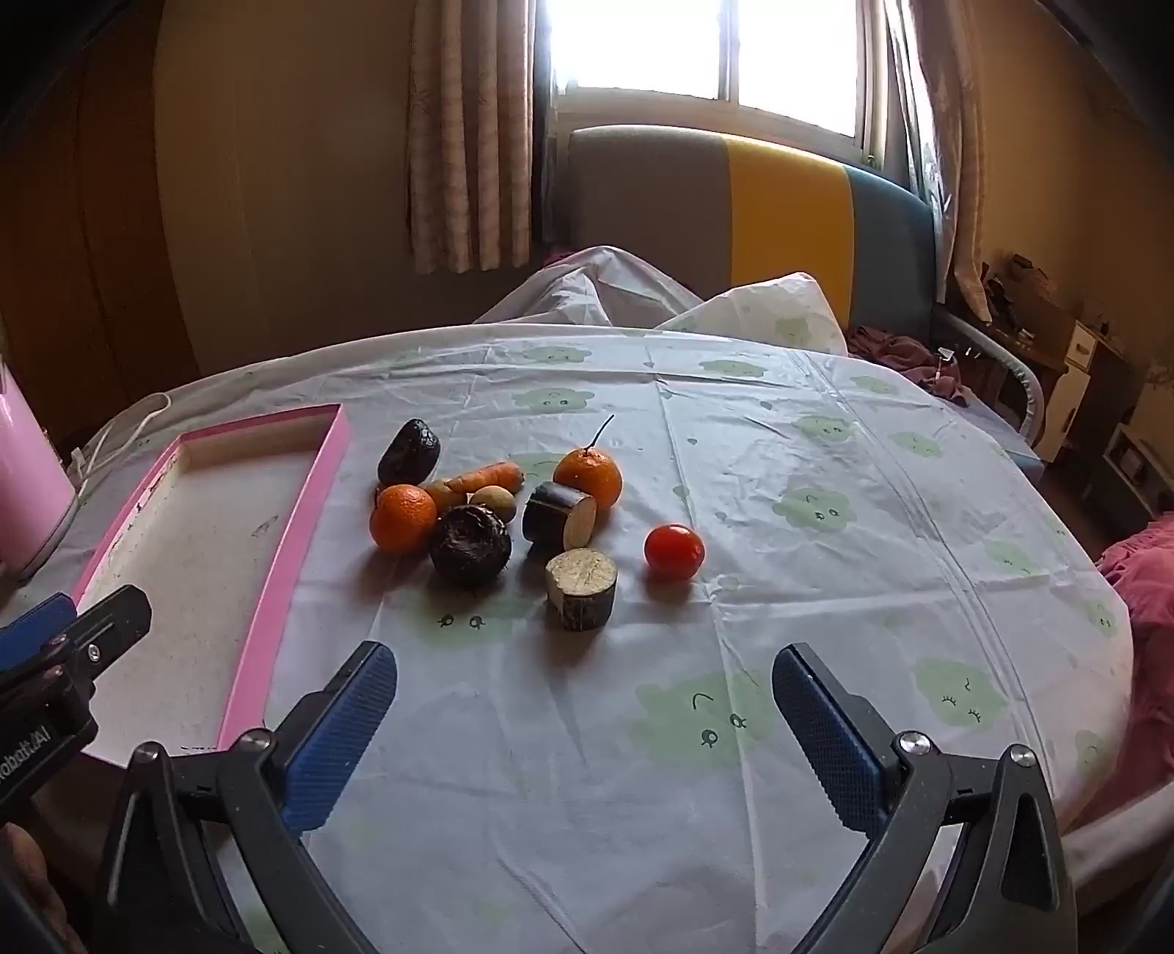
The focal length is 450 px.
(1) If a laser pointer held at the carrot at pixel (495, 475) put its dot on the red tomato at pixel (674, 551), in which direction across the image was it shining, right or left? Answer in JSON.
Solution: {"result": "right"}
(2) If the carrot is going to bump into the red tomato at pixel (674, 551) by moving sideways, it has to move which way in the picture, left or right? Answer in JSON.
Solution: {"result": "right"}
